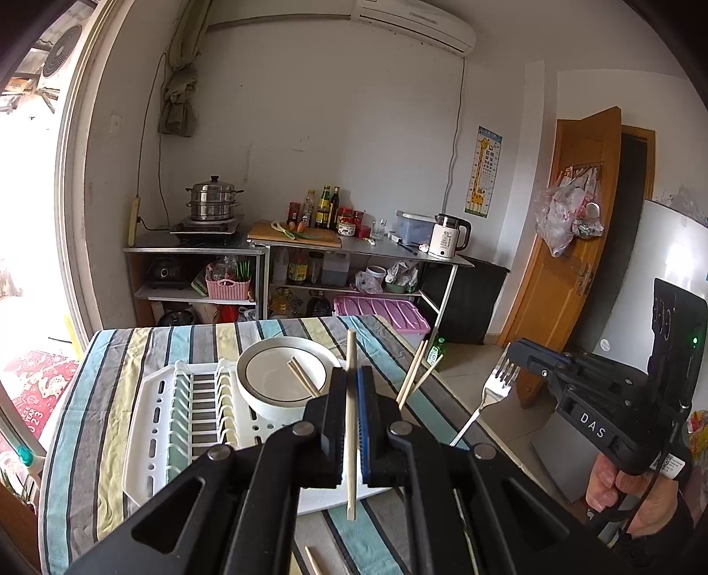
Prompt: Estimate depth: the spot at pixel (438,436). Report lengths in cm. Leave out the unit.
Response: 39.3

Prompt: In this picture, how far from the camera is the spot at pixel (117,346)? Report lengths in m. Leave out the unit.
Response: 0.414

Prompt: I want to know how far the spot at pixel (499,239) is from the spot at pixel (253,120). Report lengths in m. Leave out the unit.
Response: 1.983

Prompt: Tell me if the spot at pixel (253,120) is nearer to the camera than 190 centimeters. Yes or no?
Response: Yes

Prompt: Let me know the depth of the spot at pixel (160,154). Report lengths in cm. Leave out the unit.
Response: 114.4

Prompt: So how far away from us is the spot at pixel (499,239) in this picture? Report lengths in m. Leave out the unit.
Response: 1.934

